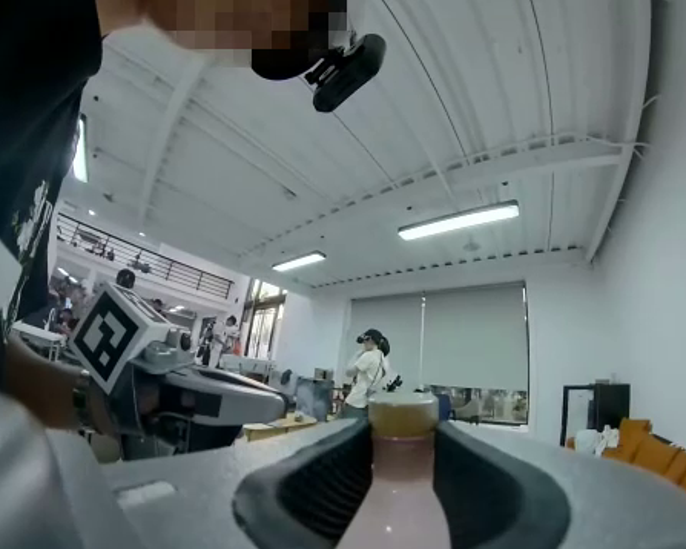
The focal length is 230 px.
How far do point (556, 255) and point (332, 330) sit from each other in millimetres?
4773

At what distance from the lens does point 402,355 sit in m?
4.236

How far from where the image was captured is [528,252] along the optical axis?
295.0 centimetres

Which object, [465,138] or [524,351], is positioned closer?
[465,138]

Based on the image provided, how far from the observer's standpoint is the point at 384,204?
2.493 m

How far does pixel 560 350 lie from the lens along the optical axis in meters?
2.252

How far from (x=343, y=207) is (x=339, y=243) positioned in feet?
3.114

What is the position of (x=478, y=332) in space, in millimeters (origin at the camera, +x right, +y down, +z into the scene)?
(2284, 965, 3396)

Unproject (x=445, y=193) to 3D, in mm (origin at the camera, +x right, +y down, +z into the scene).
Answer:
(982, -828, 2100)

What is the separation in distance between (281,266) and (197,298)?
12.155ft

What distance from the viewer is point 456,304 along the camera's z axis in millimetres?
3853

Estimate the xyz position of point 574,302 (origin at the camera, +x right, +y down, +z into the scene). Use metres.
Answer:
(3.382, 0.329, 2.319)

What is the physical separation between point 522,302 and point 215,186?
16.009 ft

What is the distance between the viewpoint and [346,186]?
2609 mm

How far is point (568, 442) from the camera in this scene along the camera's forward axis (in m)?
1.256

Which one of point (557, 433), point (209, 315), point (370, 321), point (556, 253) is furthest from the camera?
point (209, 315)

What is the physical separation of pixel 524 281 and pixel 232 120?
4408 millimetres

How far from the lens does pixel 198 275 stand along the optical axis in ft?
20.446

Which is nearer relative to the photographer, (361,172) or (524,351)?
(361,172)

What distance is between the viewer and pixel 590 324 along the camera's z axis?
80.70 inches

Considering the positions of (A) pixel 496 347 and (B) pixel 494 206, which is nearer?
(B) pixel 494 206

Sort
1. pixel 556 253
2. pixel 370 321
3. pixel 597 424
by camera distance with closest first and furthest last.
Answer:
pixel 597 424
pixel 556 253
pixel 370 321

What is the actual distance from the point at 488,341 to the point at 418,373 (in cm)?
145.4
